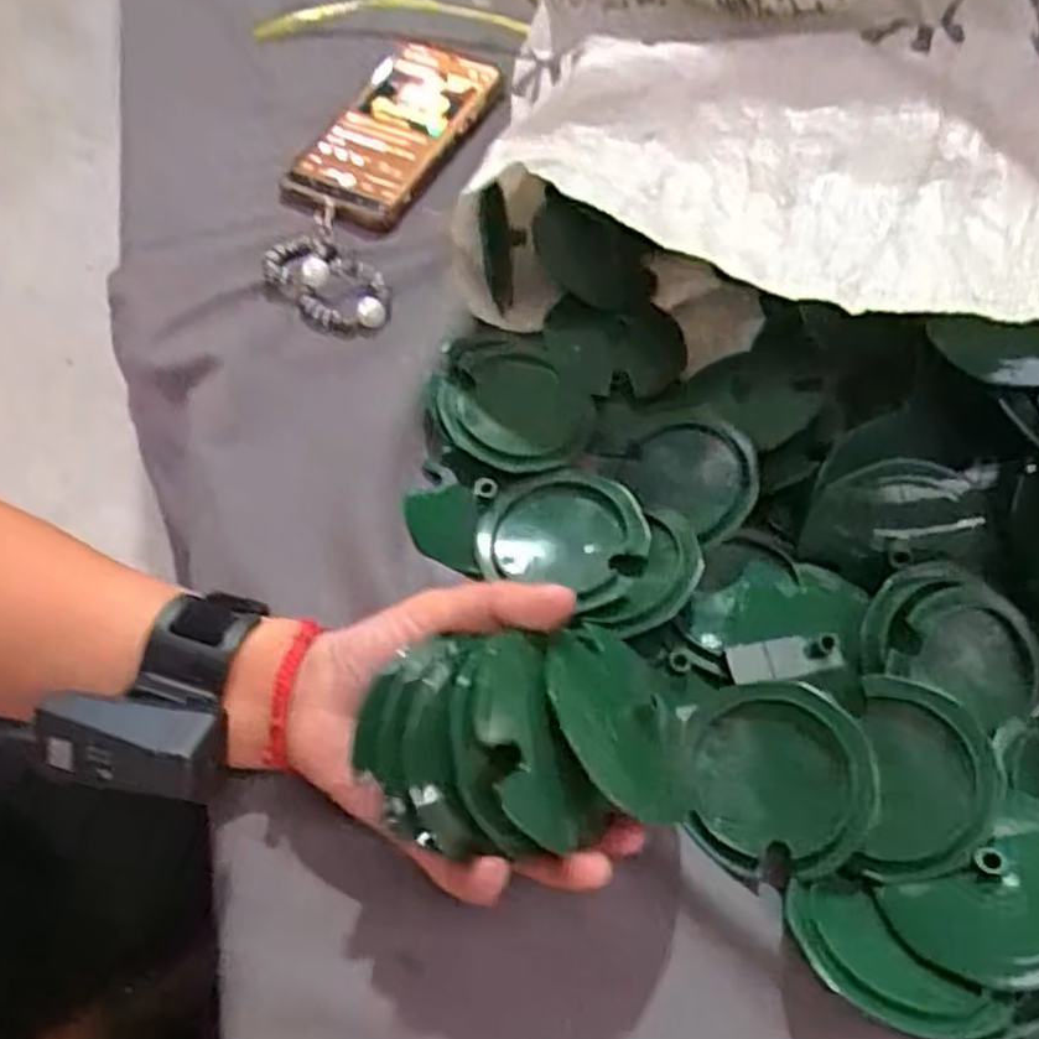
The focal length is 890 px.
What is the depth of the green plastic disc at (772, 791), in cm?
35.0
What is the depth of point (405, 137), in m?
0.54
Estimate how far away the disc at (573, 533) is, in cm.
41.5
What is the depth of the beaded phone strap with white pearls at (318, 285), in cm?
48.9
